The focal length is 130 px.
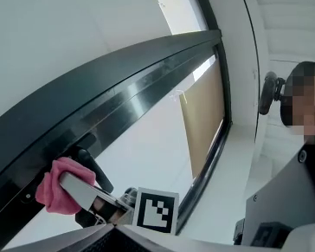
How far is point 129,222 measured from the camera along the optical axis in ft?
0.481

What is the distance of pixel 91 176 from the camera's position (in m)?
0.194

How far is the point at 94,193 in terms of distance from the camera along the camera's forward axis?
16.1 centimetres

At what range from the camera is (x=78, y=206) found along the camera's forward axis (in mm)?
166

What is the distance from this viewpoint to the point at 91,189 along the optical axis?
0.537 ft

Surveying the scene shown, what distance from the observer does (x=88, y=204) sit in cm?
15.2

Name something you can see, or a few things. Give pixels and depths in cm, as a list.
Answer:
- cloth (55, 186): 15.3 cm
